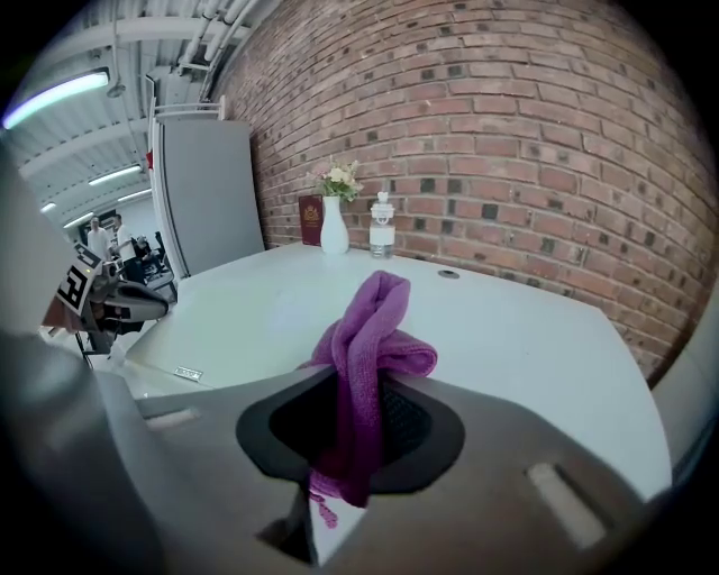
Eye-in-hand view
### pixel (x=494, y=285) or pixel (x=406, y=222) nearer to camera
pixel (x=494, y=285)

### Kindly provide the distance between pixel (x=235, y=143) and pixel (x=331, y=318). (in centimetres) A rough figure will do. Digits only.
115

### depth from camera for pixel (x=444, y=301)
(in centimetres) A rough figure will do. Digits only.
31

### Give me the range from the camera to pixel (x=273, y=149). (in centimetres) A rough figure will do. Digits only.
75

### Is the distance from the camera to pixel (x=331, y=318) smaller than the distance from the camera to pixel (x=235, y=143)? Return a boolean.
True

